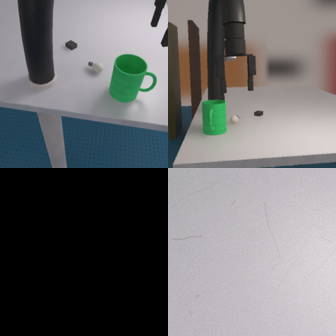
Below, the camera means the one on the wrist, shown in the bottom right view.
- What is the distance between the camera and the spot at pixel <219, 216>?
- Around 27.2 centimetres
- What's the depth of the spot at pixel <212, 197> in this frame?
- Around 26.7 centimetres
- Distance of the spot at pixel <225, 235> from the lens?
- Around 27.7 centimetres
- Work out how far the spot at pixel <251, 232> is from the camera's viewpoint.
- Around 27.9 centimetres
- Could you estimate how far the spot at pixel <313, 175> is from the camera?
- Around 27.3 centimetres
